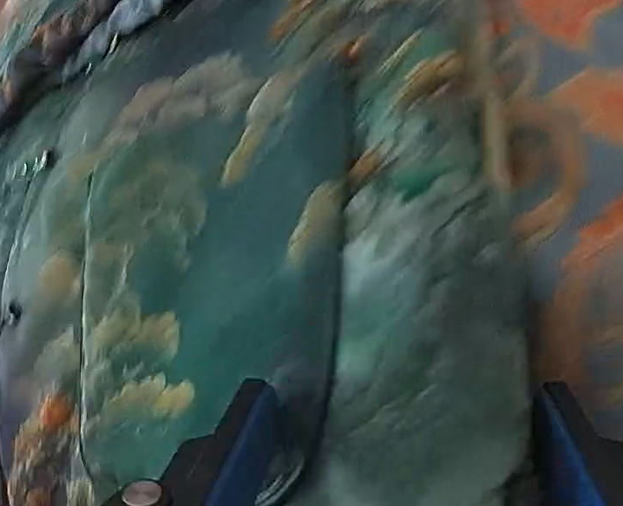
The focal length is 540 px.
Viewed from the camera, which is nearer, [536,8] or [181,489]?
[181,489]

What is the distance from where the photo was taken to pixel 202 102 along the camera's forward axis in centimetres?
20.7

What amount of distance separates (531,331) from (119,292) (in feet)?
0.50

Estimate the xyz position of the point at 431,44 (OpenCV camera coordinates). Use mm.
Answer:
(32, -59, 139)

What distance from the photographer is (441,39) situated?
138 mm

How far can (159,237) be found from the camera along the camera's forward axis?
0.19 m

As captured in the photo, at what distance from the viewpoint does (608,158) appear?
12.3 cm

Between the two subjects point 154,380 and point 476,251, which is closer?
point 476,251

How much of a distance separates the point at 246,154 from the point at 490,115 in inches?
3.30

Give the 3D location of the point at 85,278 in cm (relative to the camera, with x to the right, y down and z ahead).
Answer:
(-10.0, 1.1, 22.0)

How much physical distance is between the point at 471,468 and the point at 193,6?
0.26 metres

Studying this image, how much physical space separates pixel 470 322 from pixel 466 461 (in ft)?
0.09

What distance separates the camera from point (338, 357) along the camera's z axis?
4.77 inches

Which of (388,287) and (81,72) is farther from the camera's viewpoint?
(81,72)

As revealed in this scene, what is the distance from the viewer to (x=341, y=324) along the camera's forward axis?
4.92 inches

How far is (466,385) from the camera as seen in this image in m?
0.10

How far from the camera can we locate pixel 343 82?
16.2 cm

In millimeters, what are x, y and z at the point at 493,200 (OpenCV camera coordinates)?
(40, -12, 114)

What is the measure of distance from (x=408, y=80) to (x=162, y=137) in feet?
0.38

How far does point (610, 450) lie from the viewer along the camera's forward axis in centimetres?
7.8

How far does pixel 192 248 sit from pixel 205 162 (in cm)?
3.3

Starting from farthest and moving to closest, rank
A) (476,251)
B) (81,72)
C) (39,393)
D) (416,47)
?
(81,72) > (39,393) > (416,47) > (476,251)

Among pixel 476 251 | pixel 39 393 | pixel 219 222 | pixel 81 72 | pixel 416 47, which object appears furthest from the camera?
pixel 81 72
